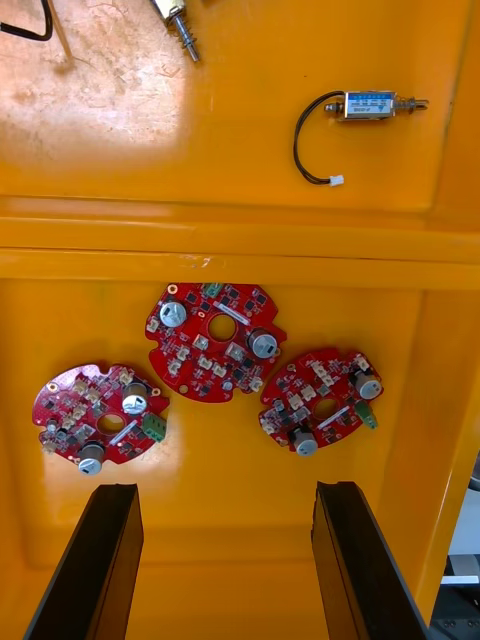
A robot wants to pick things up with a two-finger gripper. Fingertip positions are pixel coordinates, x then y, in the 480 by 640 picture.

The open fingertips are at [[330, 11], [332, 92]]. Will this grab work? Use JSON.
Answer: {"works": false, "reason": "finger_hits_object"}

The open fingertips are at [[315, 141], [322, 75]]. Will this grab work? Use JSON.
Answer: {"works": false, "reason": "slips"}

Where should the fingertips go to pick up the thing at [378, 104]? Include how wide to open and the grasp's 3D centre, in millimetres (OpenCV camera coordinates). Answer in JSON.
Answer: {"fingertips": [[375, 140], [380, 74]], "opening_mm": 36, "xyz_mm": [88, -121, 233]}

